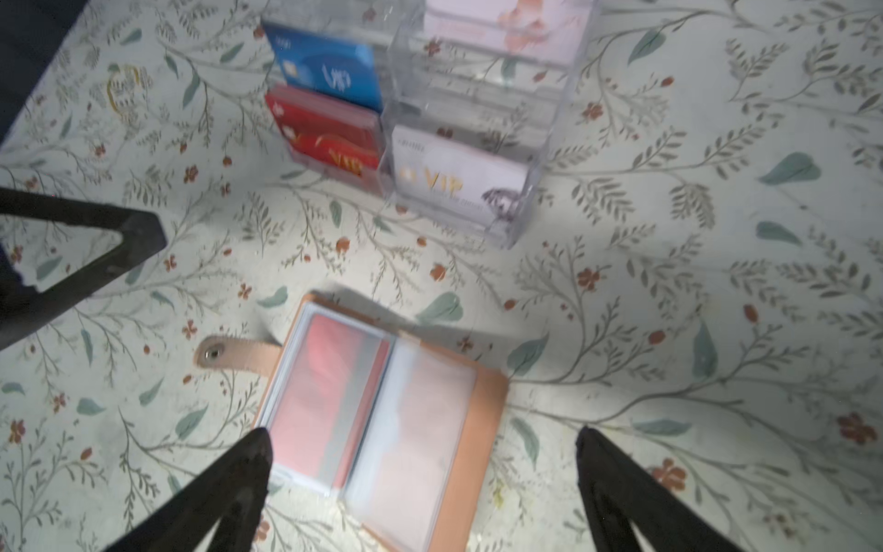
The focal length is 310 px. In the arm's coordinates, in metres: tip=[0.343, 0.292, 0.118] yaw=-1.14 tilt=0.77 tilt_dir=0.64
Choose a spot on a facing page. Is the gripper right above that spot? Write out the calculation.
Facing page: at (419, 431)
Where the gripper would land: (451, 409)
Offset right in the picture: about -0.019 m
Offset up in the picture: about -0.012 m
Picture right, in the arm's axes = (cos(yaw), sin(yaw)) = (cos(-1.14), sin(-1.14)) = (0.418, -0.909)
Picture up, in the arm's axes = (-sin(yaw), cos(yaw)) = (0.909, 0.418)
Move = offset right * picture right + offset up * picture up = -0.019 * (0.418, -0.909) + (-0.012) * (0.909, 0.418) = (-0.019, 0.012) m
New position = tip + move = (0.343, 0.292) + (-0.019, 0.012) = (0.324, 0.304) m
Distance to move = sqrt((-0.019)^2 + 0.012^2) = 0.022 m
Lined up (within 0.02 m)? 0.022 >= 0.02, so no
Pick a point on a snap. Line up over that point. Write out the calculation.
Snap: at (213, 354)
Where the gripper would land: (451, 409)
Offset right in the picture: about -0.153 m
Offset up in the picture: about 0.029 m
Picture right, in the arm's axes = (cos(yaw), sin(yaw)) = (cos(-1.14), sin(-1.14)) = (0.418, -0.909)
Picture up, in the arm's axes = (-sin(yaw), cos(yaw)) = (0.909, 0.418)
Move = offset right * picture right + offset up * picture up = -0.153 * (0.418, -0.909) + 0.029 * (0.909, 0.418) = (-0.038, 0.151) m
New position = tip + move = (0.343, 0.292) + (-0.038, 0.151) = (0.305, 0.443) m
Distance to move = sqrt((-0.038)^2 + 0.151^2) = 0.156 m
Lined up before moving (within 0.02 m)? 0.156 >= 0.02, so no
